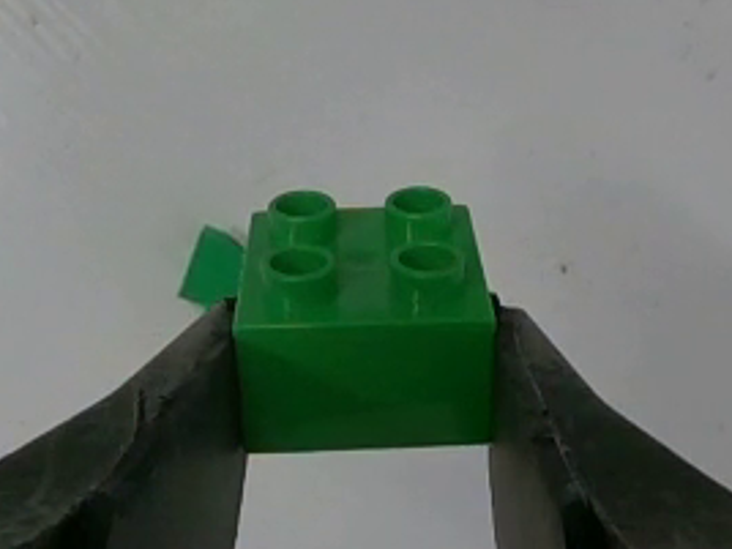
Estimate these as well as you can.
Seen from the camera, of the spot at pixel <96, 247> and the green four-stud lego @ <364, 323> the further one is the spot at pixel <96, 247>.
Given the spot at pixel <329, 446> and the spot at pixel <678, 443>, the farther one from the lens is the spot at pixel <678, 443>.
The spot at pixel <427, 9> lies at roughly 30 centimeters from the camera.
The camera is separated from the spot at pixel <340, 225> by 15 centimeters.
